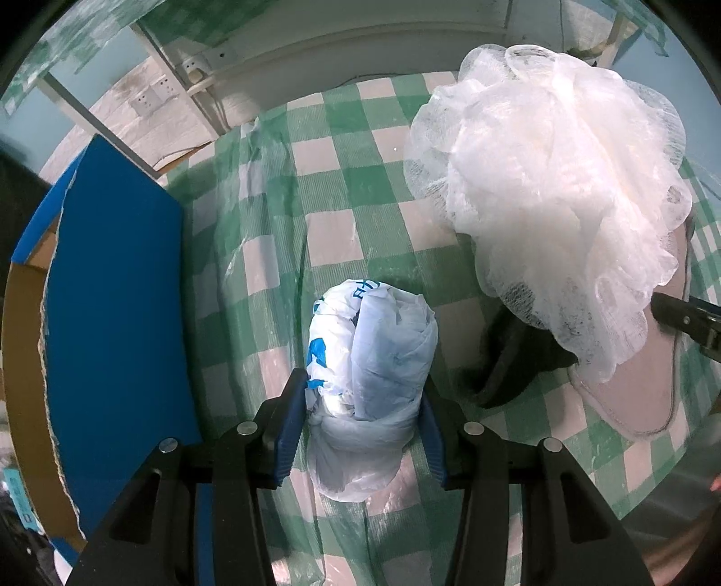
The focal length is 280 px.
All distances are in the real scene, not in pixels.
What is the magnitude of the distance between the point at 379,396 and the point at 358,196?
0.124 metres

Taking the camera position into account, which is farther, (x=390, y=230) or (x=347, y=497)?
(x=390, y=230)

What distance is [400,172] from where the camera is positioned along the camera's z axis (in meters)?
0.171

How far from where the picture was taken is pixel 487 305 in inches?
5.90

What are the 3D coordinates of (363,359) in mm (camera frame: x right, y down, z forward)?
(2, 19, 91)

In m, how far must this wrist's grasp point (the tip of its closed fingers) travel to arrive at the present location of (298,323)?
0.042

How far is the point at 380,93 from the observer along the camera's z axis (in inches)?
7.06

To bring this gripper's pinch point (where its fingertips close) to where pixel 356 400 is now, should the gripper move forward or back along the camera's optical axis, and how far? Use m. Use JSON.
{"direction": "back", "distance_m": 0.037}

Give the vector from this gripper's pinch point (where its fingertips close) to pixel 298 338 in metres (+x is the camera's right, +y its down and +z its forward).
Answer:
(-0.032, -0.016, 0.012)

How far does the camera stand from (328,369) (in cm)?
9.6

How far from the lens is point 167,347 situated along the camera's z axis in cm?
14.7

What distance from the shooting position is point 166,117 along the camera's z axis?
1.672ft

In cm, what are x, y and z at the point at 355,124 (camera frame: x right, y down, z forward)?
(-0.3, -13.6, 17.9)

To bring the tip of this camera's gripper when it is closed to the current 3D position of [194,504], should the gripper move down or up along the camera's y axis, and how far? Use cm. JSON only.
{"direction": "down", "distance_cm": 1.9}

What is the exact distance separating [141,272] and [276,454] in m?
0.145

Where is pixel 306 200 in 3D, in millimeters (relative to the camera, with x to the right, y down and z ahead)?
(-33, -64, 163)

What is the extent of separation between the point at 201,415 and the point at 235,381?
4.6cm

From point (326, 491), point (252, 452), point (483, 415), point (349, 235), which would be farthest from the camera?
point (349, 235)

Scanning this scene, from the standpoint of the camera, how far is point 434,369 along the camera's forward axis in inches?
5.53

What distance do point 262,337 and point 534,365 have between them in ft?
0.461

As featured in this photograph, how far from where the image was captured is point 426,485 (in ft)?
0.399

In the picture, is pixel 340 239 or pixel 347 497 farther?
pixel 340 239

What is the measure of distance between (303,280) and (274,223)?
1.76 inches

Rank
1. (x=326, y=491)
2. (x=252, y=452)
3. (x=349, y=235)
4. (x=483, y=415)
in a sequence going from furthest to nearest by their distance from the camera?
(x=349, y=235) > (x=483, y=415) > (x=326, y=491) > (x=252, y=452)

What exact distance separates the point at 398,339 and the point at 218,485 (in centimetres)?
7.1

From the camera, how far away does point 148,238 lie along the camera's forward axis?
14.4cm

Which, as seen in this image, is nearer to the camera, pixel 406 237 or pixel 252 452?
pixel 252 452
